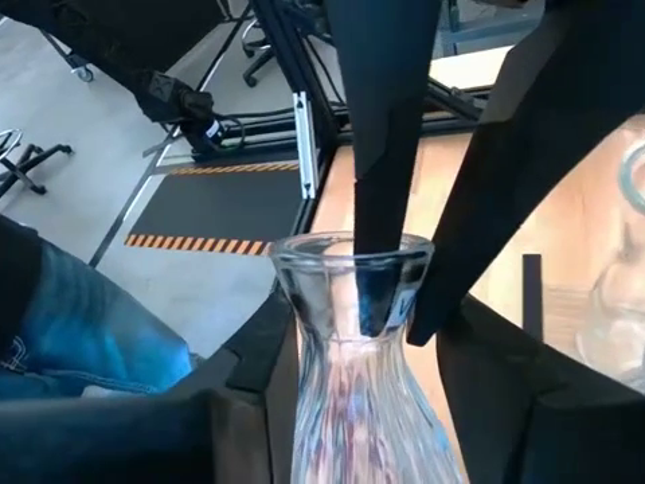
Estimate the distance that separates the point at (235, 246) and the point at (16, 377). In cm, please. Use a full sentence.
The Euclidean distance from the point at (235, 246) to the point at (16, 377) measures 128.7 cm.
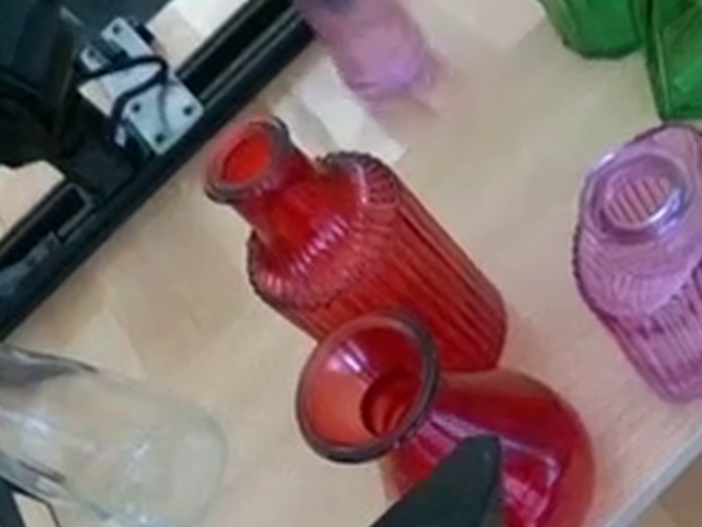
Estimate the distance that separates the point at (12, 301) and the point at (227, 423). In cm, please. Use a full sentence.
The Euclidean distance from the point at (12, 301) to the point at (227, 423) measures 40.3 cm.
